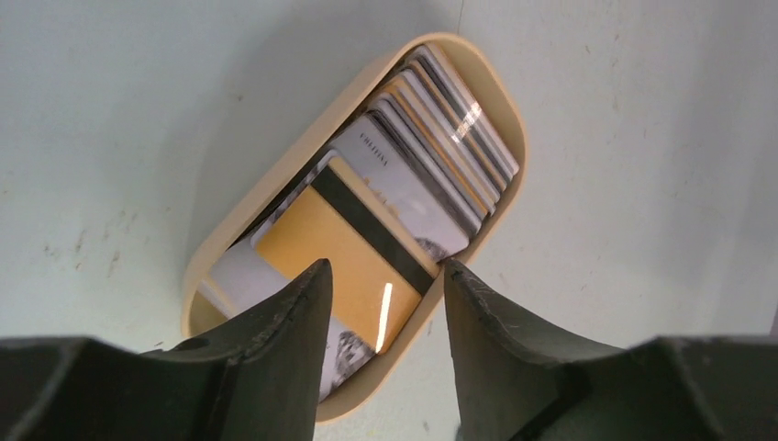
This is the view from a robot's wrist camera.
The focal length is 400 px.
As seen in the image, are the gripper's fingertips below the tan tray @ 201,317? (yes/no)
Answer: No
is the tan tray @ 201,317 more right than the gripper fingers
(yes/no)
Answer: No
